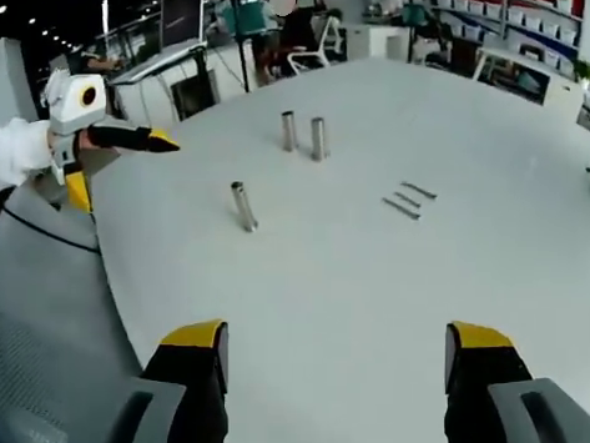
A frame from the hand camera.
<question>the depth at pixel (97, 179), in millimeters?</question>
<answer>Pixel (97, 179) sits about 479 millimeters away.</answer>
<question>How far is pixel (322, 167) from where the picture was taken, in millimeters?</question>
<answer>Somewhere near 383 millimeters.</answer>
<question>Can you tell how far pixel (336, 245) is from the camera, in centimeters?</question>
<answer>Looks like 27.9 centimeters.</answer>
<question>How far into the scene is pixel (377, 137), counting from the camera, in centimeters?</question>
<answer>About 43.3 centimeters from the camera.</answer>
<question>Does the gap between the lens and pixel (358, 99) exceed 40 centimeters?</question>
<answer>yes</answer>
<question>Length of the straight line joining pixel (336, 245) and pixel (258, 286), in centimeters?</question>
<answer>Roughly 9.2 centimeters in a straight line.</answer>
